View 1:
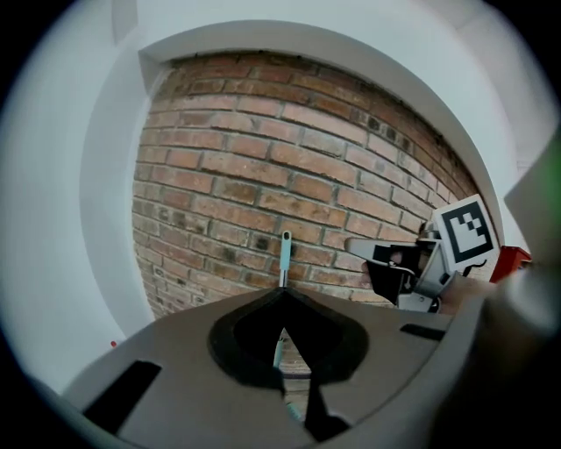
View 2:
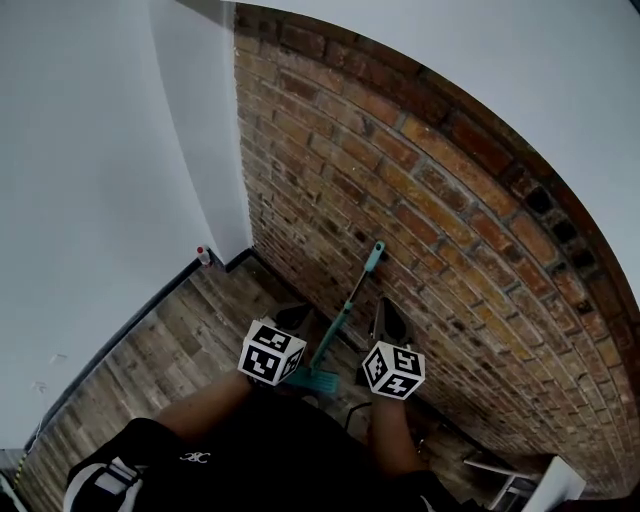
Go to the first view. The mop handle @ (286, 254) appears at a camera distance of 35 cm.
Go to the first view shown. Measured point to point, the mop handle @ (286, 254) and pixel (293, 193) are 16 cm apart.
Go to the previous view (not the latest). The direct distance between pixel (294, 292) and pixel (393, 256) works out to 13 cm.
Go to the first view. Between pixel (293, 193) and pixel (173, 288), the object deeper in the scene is pixel (173, 288).
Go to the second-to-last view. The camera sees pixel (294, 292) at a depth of 10 cm.
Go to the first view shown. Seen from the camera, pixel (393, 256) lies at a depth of 13 cm.
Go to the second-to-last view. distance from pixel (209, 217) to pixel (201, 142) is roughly 21 cm
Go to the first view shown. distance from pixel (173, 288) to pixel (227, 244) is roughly 32 cm
